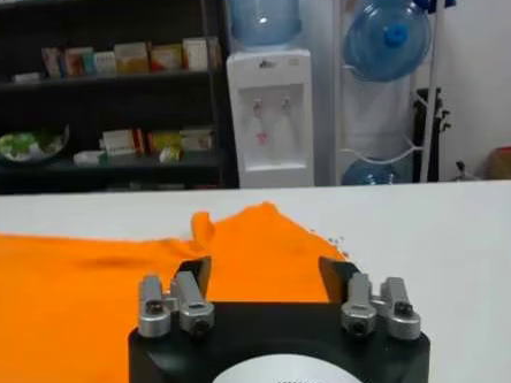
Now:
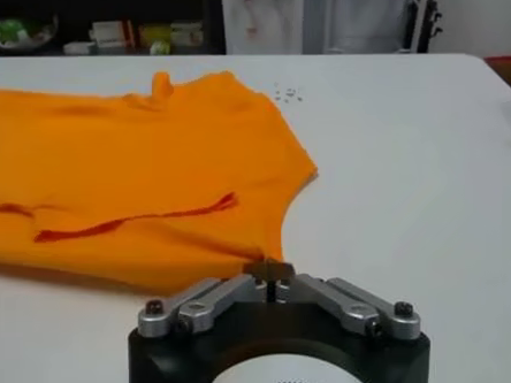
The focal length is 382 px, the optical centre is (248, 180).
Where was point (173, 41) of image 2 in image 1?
[182, 147]
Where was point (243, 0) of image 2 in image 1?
[253, 109]
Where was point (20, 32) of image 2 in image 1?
[32, 146]
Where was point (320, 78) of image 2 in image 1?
[362, 221]
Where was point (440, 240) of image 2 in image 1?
out of view
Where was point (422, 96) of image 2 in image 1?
[491, 244]
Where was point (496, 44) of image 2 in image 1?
[506, 135]
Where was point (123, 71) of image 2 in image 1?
[137, 215]
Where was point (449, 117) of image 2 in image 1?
out of view
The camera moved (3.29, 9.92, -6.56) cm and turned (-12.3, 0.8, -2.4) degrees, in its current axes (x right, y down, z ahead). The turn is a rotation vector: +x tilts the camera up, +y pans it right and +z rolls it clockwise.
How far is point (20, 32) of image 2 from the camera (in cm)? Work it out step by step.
In image 1: (32, 146)
Lens distortion: small
Corrected for the turn = (32, 146) rotated by (12.3, -0.8, 2.4) degrees = (18, 50)
Shift in y = 50 - 32 = 18 px
Pixels from centre = 50 - 180 = -130 px
Depth = (focal length · move down - pixels from centre · move ahead) / shift = (382 · 9.92 - (-130) · (-6.56)) / 18 = (3789.44 - 852.8) / 18 = 2936.64 / 18 = 163.1 cm
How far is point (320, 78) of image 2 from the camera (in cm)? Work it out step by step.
In image 1: (362, 221)
Lens distortion: small
Corrected for the turn = (362, 221) rotated by (12.3, -0.8, 2.4) degrees = (356, 143)
Shift in y = 143 - 78 = 65 px
Pixels from centre = 143 - 180 = -37 px
Depth = (focal length · move down - pixels from centre · move ahead) / shift = (382 · 9.92 - (-37) · (-6.56)) / 65 = (3789.44 - 242.72) / 65 = 3546.72 / 65 = 54.6 cm
